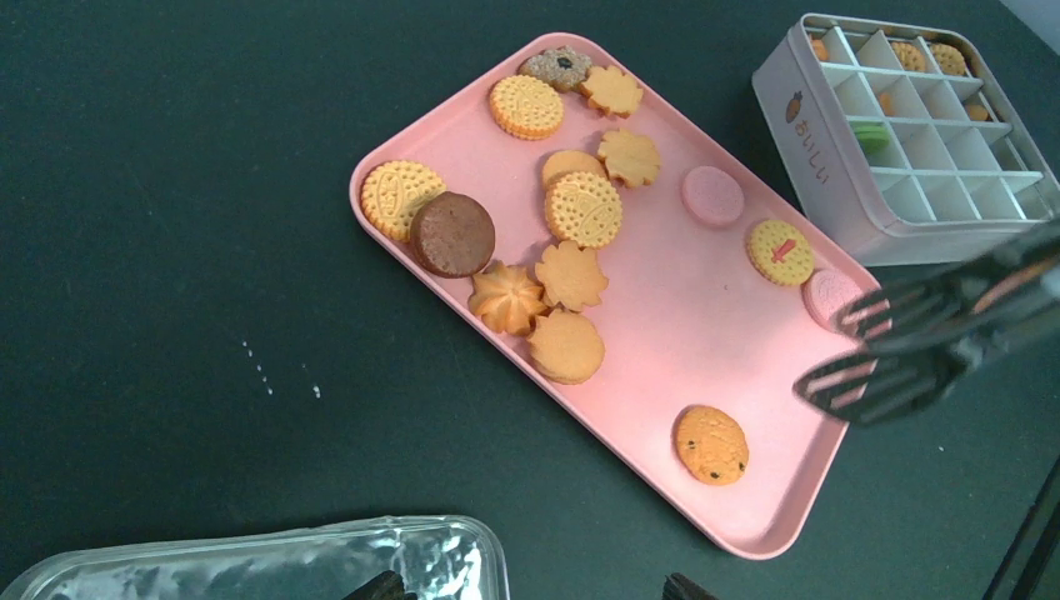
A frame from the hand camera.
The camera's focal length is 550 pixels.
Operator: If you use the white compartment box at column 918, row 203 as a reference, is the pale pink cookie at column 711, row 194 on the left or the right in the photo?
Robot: left
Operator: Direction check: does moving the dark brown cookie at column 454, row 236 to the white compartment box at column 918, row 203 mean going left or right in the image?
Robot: right
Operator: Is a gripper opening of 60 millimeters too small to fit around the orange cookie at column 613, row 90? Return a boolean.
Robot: false
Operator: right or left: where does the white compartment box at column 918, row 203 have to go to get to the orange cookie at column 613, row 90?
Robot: left
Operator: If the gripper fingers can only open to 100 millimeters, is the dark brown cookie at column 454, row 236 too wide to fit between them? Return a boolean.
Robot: false
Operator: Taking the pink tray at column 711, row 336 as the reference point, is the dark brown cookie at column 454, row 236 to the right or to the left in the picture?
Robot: left
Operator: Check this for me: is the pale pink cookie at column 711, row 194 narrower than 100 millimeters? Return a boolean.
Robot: true
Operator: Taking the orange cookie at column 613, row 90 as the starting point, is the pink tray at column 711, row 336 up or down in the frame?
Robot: down
